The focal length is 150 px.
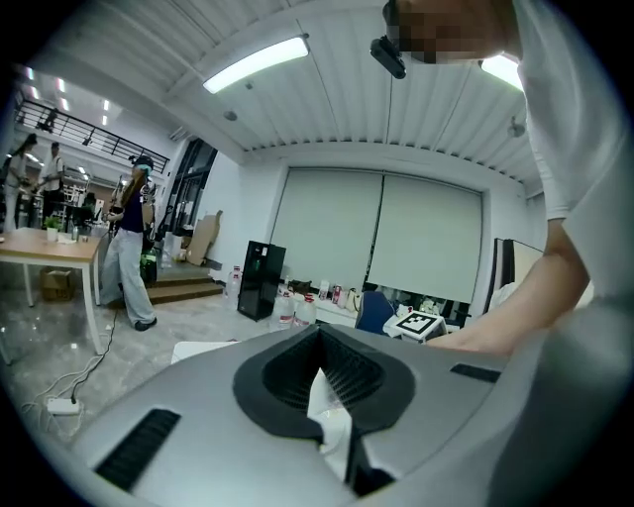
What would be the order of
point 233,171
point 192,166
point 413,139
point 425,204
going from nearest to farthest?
point 413,139, point 425,204, point 233,171, point 192,166

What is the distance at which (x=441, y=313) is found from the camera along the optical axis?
6.421 feet

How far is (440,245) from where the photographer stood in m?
1.972

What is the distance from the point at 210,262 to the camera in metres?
2.975

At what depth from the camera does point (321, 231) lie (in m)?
2.533

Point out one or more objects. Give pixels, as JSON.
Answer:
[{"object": "white crumpled scrap", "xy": [329, 417]}]

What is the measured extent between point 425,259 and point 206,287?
12.320ft

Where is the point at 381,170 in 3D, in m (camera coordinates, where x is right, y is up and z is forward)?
(1.086, 1.397, 2.268)

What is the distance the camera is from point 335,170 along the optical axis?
8.339ft

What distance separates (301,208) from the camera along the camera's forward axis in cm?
266.5

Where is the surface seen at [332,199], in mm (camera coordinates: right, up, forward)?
(245, 922, 2518)

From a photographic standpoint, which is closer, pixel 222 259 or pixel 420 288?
pixel 420 288

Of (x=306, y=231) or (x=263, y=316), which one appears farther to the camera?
(x=306, y=231)

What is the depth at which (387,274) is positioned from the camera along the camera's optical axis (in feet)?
7.229

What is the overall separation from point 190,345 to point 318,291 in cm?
221.9

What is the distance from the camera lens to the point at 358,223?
237.2 cm

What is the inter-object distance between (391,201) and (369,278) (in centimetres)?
130.6

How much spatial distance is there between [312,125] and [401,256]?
8.154 ft
